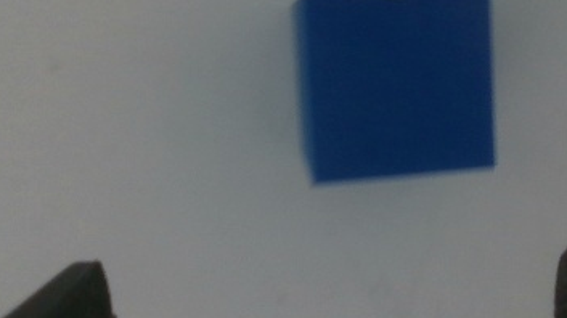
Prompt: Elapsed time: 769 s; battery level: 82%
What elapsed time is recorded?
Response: 769 s

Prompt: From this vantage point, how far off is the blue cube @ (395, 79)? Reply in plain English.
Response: The blue cube @ (395, 79) is at a depth of 19.0 centimeters.

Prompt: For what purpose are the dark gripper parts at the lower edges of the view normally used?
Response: Grasping and holding objects

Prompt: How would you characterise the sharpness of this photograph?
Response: Soft and somewhat blurred

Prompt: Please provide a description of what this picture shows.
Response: The picture shows a blue, block-shaped object on a plain, pale grey surface.

